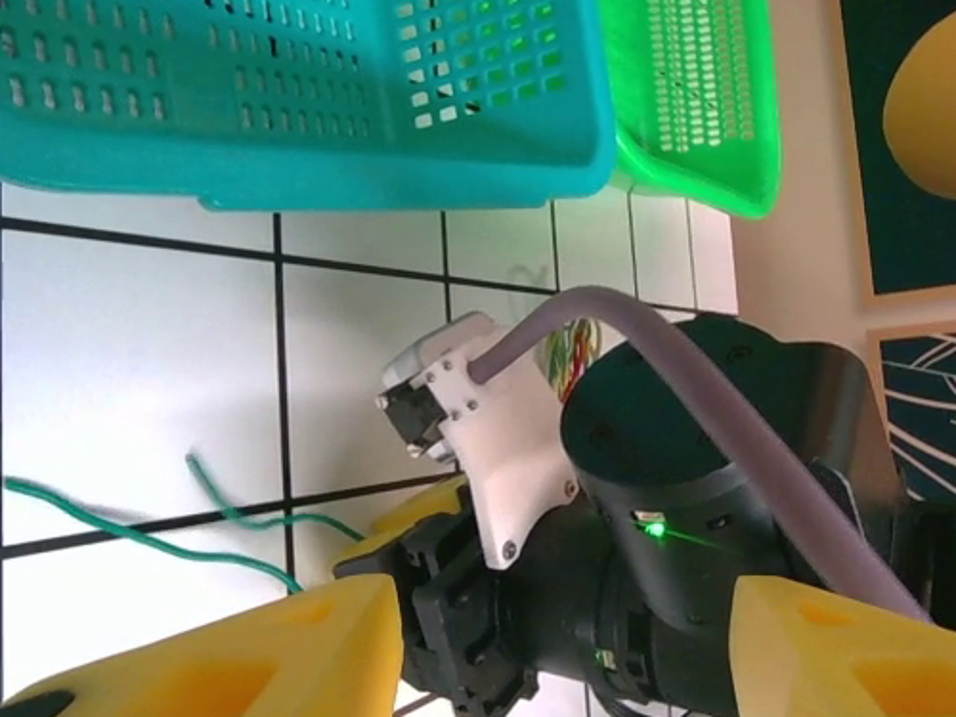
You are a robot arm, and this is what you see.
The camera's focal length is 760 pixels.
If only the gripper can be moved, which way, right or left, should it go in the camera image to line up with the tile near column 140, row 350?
left

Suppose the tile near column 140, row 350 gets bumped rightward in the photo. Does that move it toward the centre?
yes

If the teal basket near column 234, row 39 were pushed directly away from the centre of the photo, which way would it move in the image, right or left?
left

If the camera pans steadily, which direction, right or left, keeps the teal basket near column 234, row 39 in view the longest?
left

